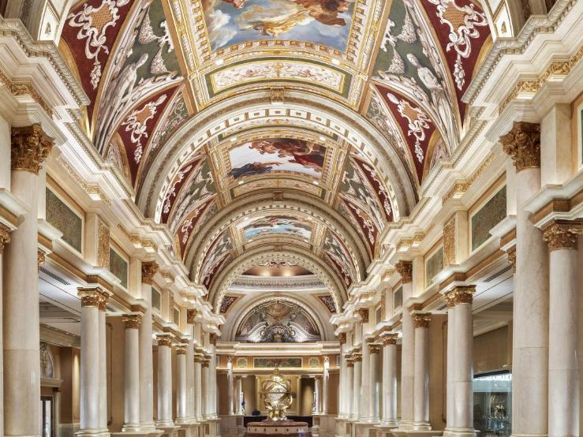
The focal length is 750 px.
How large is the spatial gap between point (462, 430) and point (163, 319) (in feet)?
34.1

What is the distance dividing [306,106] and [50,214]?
9.34m

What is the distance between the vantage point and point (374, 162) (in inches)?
775

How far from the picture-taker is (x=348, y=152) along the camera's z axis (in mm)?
21774

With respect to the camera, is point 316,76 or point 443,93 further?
point 316,76

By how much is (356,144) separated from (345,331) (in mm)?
16769

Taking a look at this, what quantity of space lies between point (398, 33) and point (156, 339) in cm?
1194

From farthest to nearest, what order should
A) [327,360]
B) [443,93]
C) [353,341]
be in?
[327,360] > [353,341] > [443,93]

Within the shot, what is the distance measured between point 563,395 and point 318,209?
19700mm

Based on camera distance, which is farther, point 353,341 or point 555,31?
point 353,341

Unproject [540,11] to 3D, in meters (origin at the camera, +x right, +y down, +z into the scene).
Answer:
(2.98, -2.47, 9.15)

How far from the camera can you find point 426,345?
1681cm

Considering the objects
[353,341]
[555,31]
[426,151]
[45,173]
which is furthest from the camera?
[353,341]

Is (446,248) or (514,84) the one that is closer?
(514,84)

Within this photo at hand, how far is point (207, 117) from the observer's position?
60.7 ft

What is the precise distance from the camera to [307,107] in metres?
19.2

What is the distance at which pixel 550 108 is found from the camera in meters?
9.01

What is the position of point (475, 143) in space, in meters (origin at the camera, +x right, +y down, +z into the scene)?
(2.91, -1.19, 11.99)

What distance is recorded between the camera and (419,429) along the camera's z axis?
16124mm

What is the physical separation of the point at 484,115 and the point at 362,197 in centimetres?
1321

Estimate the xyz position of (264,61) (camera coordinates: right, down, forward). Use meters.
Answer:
(-0.61, -3.56, 17.12)

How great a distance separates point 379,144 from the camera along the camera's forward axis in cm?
1848

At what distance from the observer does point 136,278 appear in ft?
57.4
